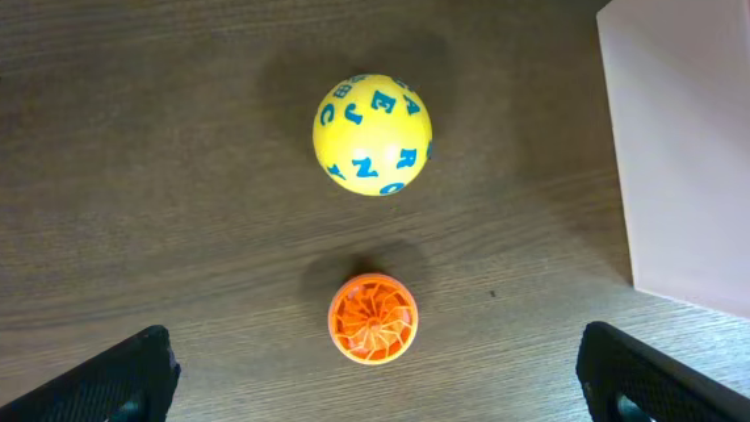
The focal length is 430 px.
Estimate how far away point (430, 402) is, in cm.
26.9
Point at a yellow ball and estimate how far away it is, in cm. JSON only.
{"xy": [372, 128], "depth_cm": 21.0}
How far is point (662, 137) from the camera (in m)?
0.236
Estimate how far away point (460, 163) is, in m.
0.276
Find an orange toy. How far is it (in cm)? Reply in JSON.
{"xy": [372, 316], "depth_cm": 24.0}
